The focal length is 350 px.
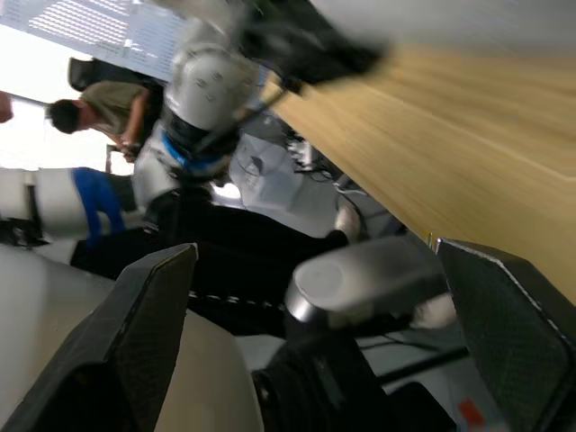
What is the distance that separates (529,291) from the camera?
0.065m

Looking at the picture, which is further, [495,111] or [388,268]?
[388,268]

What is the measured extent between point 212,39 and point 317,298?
321 millimetres

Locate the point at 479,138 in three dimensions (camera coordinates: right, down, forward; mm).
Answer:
(160, -68, 290)

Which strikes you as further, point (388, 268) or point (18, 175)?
point (388, 268)

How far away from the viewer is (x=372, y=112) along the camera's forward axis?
41.1cm

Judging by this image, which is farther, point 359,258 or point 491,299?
point 359,258

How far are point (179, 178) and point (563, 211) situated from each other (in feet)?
0.972

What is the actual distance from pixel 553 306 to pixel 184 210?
306 mm

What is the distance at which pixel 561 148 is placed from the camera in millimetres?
237

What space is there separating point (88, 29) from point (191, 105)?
54.27 inches

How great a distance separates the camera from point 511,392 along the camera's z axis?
0.227 feet

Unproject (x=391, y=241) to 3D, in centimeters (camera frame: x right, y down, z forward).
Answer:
(14.9, 3.1, 50.1)

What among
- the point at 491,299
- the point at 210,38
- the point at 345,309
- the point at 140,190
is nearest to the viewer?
the point at 491,299

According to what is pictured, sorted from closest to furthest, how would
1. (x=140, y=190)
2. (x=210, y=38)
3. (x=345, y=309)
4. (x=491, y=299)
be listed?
(x=491, y=299) → (x=210, y=38) → (x=140, y=190) → (x=345, y=309)

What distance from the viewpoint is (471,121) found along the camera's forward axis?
0.981 ft

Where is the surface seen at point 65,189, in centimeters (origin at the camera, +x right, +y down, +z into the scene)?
(-18.8, -2.6, 29.5)

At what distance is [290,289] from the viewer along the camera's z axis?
1.599 feet

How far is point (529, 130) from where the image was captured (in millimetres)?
257

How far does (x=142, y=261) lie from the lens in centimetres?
8.3

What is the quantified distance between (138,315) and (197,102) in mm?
225

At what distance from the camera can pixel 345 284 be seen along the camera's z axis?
456mm

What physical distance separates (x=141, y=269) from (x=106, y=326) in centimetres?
1.7
